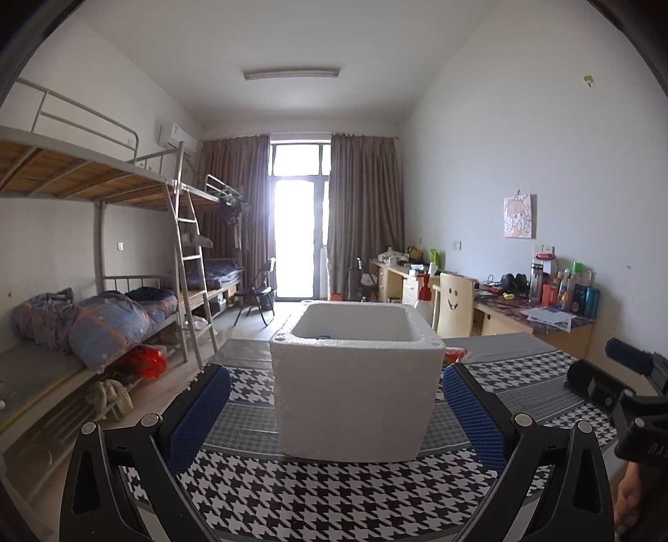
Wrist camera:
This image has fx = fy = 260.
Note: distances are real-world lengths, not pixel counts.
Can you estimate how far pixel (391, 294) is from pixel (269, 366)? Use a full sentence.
A string stretched from pixel (269, 366) to pixel (391, 294) would measure 247.3 cm.
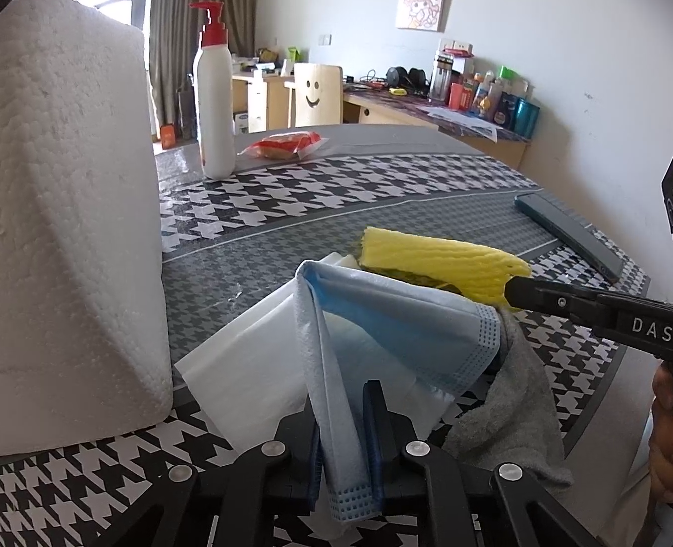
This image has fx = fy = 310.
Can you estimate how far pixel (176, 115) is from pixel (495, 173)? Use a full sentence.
A string stretched from pixel (495, 173) to pixel (176, 115) would measure 347.1 cm.
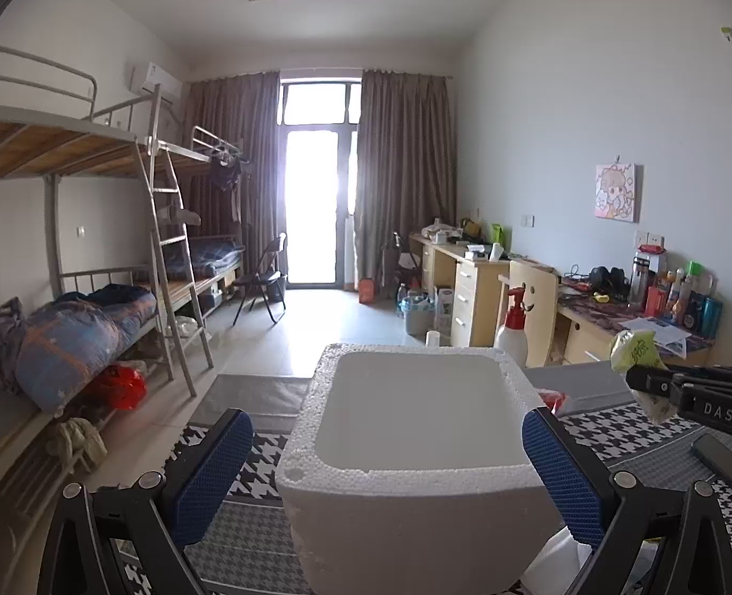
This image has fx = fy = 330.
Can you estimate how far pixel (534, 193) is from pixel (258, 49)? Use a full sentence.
A string stretched from pixel (258, 49) to pixel (534, 193) would measure 353.6 cm.
